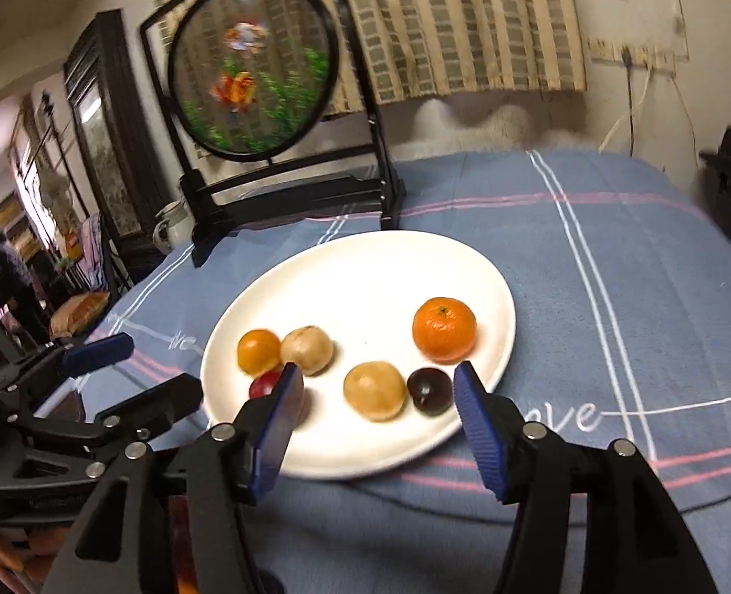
Along the viewing direction, how far away is the point at (x=114, y=273) in metres? Answer: 1.56 m
Distance to the point at (x=532, y=291) exceeds distance to the point at (x=639, y=434) by how much in metres? Answer: 0.12 m
Need to know if the point at (x=410, y=111) is further from the camera than the point at (x=436, y=14). Yes or no? Answer: yes
I need to know: is the point at (x=363, y=427) nearer the camera than the point at (x=538, y=58) is? Yes or no? Answer: yes
how far the point at (x=363, y=427) from the point at (x=532, y=291)
Measure in metres. Answer: 0.18 m
